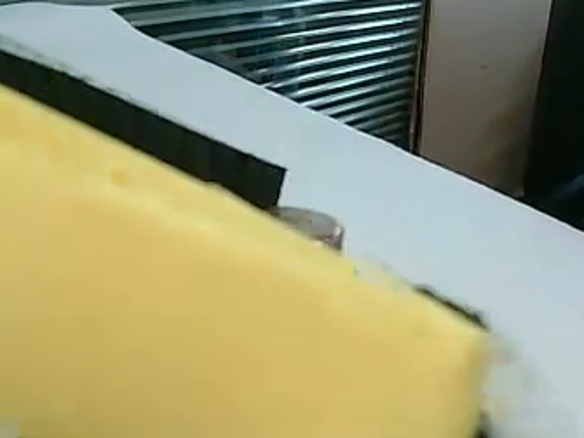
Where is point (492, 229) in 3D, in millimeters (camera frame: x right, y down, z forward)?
(122, 6, 476)

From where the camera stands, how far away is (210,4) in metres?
1.161

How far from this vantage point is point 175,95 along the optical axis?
0.570m

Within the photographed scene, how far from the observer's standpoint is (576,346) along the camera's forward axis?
1.250 feet

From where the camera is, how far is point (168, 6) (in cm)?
110.5

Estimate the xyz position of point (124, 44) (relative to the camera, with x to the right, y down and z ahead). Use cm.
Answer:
(-13.9, -14.5, 65.4)

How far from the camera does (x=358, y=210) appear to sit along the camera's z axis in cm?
45.9

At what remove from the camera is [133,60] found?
62.0 cm

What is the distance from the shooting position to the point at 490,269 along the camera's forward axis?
0.432 m

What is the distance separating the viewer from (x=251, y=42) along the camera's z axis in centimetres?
124.7

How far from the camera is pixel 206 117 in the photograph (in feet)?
1.794
